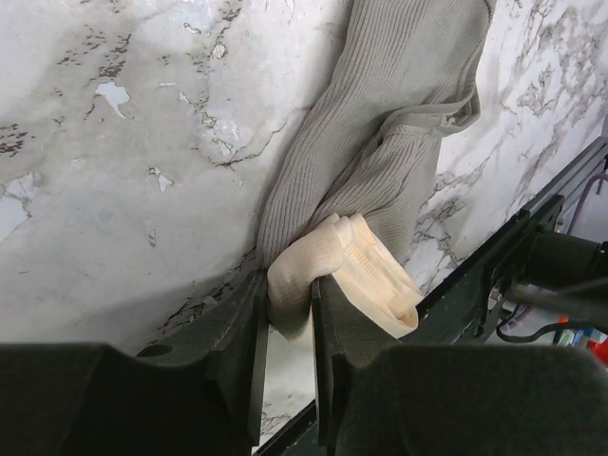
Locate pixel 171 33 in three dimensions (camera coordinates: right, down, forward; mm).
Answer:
(-38, -56, 104)

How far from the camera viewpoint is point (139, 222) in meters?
0.114

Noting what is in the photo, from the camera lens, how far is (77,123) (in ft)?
0.312

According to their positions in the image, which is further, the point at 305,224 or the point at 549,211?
the point at 549,211

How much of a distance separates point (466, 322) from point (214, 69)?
1.085ft

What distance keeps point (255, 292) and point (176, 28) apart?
3.15 inches

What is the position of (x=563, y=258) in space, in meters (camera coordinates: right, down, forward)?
(0.253, 0.026, 0.364)

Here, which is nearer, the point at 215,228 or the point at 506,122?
the point at 215,228

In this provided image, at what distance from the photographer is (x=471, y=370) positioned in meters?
0.033

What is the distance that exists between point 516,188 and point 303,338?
288 millimetres

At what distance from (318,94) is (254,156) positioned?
3.8 centimetres

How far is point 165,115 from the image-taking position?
0.110 metres

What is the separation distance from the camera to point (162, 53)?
0.104 metres

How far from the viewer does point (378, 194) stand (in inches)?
6.55

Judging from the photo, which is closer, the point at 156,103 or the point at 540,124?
the point at 156,103

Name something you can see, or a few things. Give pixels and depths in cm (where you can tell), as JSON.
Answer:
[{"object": "cream band", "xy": [366, 271]}, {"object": "grey ribbed underwear", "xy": [379, 123], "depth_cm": 17.1}]

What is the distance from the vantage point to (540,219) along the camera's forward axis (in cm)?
40.4

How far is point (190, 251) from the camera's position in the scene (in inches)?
5.08
